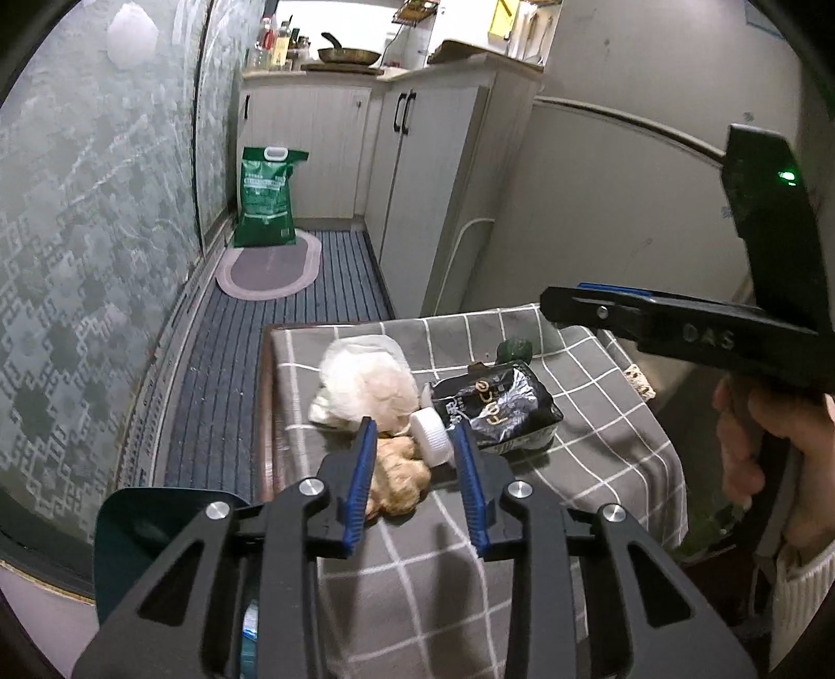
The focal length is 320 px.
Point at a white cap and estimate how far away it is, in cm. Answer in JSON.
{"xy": [431, 436], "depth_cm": 15.0}
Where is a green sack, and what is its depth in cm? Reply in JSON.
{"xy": [266, 199], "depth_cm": 107.0}
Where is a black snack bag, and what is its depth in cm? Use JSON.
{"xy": [493, 408], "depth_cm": 17.4}
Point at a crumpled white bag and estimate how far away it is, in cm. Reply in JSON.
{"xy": [366, 382], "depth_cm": 16.8}
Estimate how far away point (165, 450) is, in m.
0.498
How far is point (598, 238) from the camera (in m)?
0.304
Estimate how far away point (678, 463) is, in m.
0.174
